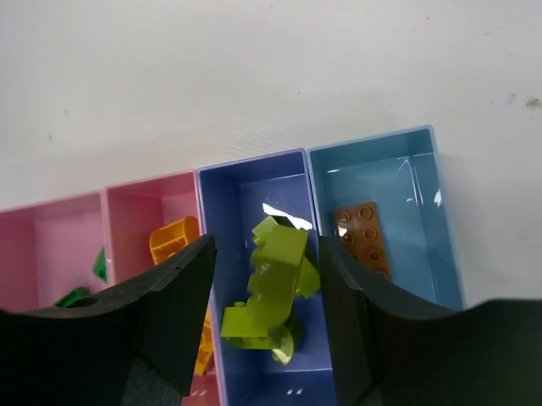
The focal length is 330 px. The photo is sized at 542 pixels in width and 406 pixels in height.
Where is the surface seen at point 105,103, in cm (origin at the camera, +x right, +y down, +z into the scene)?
(-17.4, -9.8, 33.2)

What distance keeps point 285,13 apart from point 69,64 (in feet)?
0.775

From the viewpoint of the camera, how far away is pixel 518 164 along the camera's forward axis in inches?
9.39

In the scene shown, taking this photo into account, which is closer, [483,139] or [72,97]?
[483,139]

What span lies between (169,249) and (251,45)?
0.632ft

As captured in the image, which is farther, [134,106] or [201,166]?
[134,106]

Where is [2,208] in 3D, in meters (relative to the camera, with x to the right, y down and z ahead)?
(-0.296, 0.009, 0.353)

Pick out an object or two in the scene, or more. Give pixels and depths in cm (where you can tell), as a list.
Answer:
- violet-blue bin (229, 203): 26.1 cm
- lime-green studded brick (276, 278)

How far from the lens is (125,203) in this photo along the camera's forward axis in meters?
0.254

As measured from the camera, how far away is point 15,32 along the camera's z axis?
372mm

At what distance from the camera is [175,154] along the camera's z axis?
0.307 metres

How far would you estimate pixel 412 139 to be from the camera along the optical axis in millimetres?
207

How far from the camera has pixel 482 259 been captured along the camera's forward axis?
9.42 inches

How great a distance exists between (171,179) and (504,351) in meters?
0.229

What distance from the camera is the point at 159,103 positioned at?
0.316 meters

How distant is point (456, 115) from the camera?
0.251 metres

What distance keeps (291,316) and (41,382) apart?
227 mm

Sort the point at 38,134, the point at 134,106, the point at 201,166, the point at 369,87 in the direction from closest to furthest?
the point at 369,87 → the point at 201,166 → the point at 134,106 → the point at 38,134
